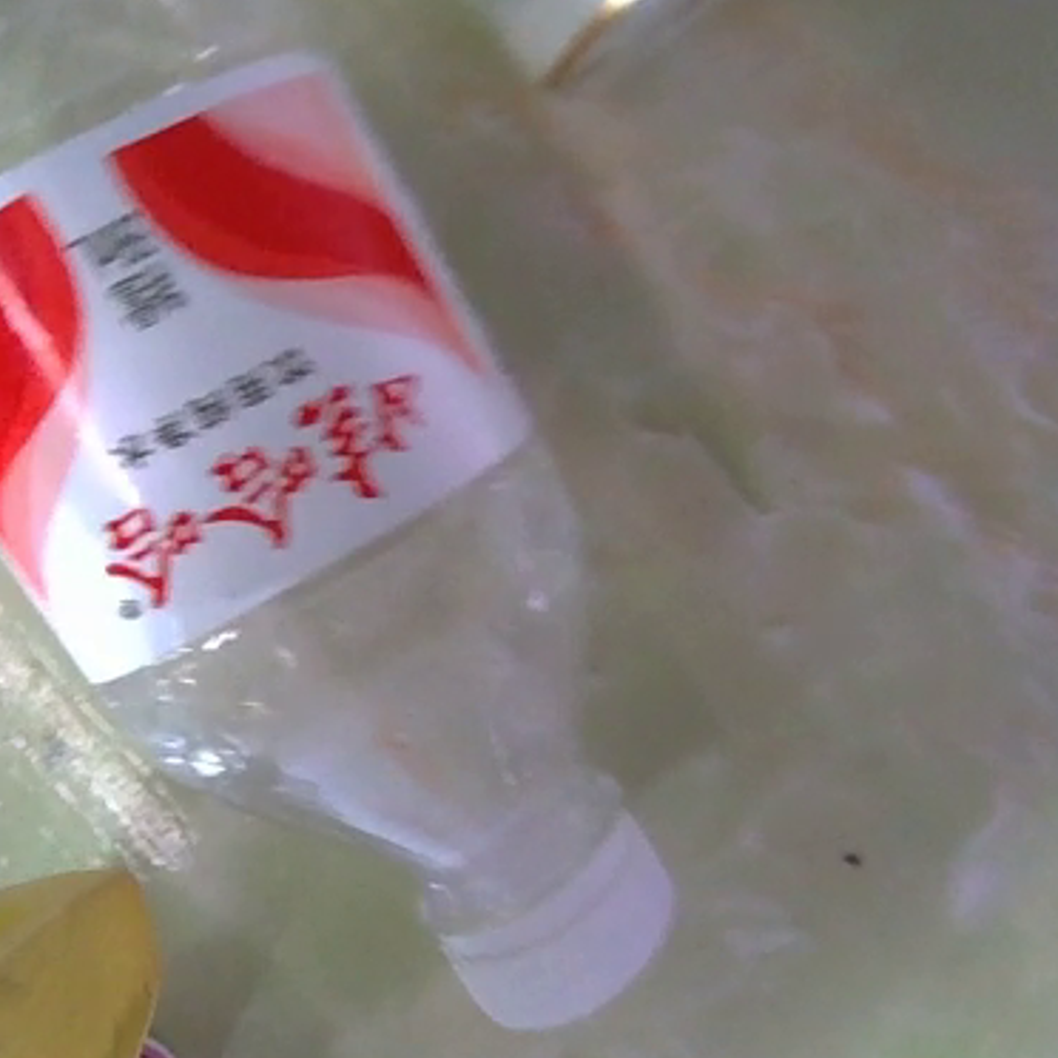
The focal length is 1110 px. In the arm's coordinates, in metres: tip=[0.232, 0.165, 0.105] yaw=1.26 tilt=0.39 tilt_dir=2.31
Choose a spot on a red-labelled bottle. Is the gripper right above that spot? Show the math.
Red-labelled bottle: pixel (260, 447)
Going straight down, the gripper lands at: (577, 730)
Offset right in the picture: about -0.034 m
Offset up in the picture: about 0.038 m
Picture right, in the arm's axes = (cos(yaw), sin(yaw)) = (cos(1.26), sin(1.26)) = (0.306, 0.952)
Picture up, in the arm's axes = (-sin(yaw), cos(yaw)) = (-0.952, 0.306)
Move = offset right * picture right + offset up * picture up = -0.034 * (0.306, 0.952) + 0.038 * (-0.952, 0.306) = (-0.047, -0.021) m
New position = tip + move = (0.232, 0.165) + (-0.047, -0.021) = (0.185, 0.144) m
Distance to move = sqrt((-0.047)^2 + (-0.021)^2) = 0.051 m
Lined up (within 0.02 m)? 0.051 >= 0.02, so no
